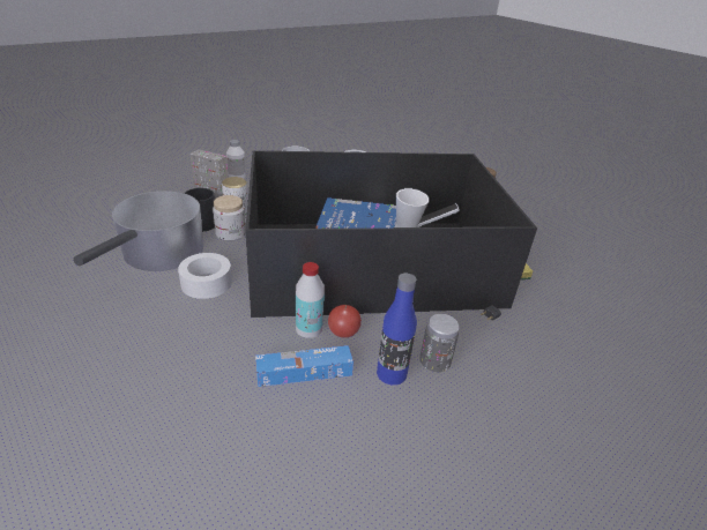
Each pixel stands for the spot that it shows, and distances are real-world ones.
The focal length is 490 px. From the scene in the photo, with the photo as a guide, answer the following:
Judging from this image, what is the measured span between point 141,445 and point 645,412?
0.900 m

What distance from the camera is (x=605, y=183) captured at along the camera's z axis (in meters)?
1.801

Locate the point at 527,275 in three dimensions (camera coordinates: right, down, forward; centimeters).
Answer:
(44.2, 2.6, 124.4)

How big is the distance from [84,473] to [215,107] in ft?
5.841

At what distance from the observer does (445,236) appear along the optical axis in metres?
1.006

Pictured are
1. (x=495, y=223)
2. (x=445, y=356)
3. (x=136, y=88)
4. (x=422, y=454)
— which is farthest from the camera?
(x=136, y=88)

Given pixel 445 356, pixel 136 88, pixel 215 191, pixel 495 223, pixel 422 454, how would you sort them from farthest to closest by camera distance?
pixel 136 88
pixel 215 191
pixel 495 223
pixel 445 356
pixel 422 454

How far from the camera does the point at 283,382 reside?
3.001ft

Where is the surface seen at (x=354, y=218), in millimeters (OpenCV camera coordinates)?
(2, -117, 1239)

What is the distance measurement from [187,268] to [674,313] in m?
1.159

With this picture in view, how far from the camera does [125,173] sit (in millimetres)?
1590

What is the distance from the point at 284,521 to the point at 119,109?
1947 millimetres

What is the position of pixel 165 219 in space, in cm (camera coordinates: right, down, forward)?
(-50.1, -12.0, 130.9)

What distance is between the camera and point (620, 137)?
2241 millimetres

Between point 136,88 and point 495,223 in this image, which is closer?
point 495,223

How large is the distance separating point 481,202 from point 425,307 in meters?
0.363

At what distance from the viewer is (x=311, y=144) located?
190.7 cm

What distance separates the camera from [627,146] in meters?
2.156

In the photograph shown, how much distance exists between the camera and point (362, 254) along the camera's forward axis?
1.005m

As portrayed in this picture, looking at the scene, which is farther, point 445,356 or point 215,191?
point 215,191

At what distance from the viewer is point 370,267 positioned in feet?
3.368

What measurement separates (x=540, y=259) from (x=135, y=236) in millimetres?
1030
